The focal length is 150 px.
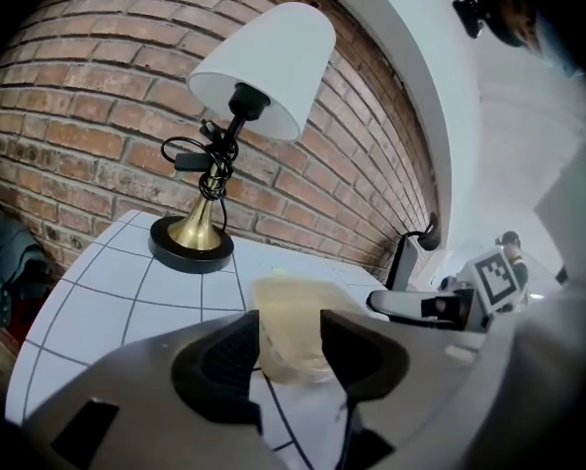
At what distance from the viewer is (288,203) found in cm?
37.7

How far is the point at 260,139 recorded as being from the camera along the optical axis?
0.905ft

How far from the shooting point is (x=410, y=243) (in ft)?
2.318

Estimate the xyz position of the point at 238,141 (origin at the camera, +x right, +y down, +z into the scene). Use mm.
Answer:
(-107, -187, 261)

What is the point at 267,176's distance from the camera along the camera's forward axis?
0.321 m

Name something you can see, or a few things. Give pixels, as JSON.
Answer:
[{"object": "container", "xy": [288, 317]}]

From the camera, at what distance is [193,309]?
0.131 m

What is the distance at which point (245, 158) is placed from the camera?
28.2cm

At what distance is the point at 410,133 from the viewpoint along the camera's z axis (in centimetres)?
46.4

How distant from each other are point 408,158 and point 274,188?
62.6 centimetres

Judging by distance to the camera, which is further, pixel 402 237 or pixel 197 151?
pixel 402 237

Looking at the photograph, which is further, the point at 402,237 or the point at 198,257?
the point at 402,237

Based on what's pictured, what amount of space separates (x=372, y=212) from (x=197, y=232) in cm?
59.5

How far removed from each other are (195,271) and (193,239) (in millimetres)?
44

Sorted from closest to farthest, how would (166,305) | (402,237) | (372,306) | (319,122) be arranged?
(166,305) → (372,306) → (319,122) → (402,237)

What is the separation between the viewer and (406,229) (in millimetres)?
826

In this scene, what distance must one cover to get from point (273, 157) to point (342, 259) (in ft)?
1.597

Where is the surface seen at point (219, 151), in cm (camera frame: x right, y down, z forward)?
(-9.1, -10.5, 16.2)
